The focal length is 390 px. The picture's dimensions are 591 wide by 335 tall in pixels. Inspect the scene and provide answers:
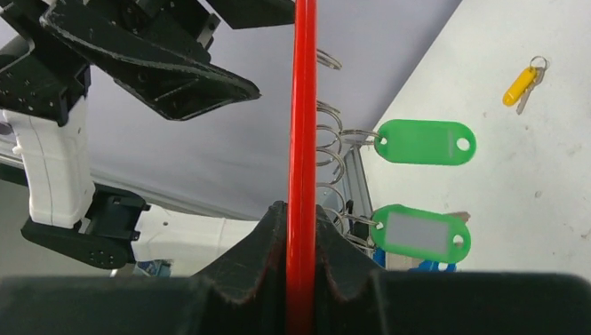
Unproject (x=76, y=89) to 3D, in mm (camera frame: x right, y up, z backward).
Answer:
(-205, 73, -363)

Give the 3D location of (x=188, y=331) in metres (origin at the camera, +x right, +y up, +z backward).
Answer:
(-0.008, -0.013, -0.031)

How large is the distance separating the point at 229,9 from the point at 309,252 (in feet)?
0.73

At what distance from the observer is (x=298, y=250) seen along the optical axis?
0.280 ft

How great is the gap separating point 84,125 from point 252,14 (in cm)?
25.8

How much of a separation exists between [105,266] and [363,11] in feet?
1.78

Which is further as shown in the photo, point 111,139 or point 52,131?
point 111,139

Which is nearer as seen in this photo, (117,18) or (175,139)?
(117,18)

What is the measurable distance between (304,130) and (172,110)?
0.676 ft

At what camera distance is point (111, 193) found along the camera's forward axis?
53.4 centimetres

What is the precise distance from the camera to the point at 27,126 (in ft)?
1.21

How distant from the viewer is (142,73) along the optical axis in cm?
25.2

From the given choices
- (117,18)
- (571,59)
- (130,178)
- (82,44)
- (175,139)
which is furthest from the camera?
(130,178)

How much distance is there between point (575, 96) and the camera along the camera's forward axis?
13.84 inches

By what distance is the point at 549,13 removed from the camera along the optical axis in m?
0.41

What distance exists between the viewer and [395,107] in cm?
68.4

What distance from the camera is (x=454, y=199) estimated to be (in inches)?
18.27

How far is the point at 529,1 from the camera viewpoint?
450 millimetres

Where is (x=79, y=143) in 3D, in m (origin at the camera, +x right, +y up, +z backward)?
(-0.230, 0.026, -0.415)

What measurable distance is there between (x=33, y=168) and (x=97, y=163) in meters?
0.44

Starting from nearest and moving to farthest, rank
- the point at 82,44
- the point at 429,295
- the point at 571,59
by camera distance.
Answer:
the point at 429,295 < the point at 82,44 < the point at 571,59

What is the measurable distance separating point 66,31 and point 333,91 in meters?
0.55

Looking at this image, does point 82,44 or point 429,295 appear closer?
point 429,295
